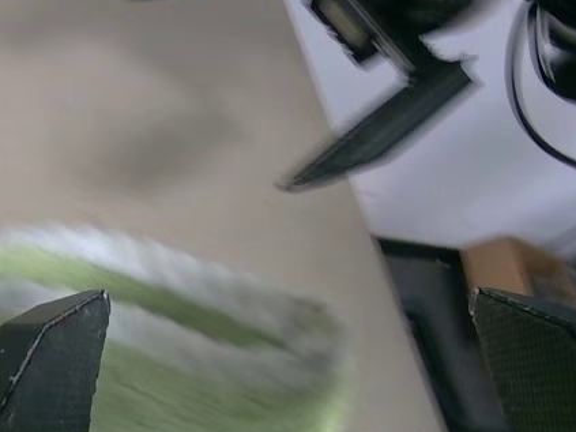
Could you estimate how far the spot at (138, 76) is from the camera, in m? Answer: 0.270
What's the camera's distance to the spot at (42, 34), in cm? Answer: 25.2
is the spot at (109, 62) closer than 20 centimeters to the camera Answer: Nope.
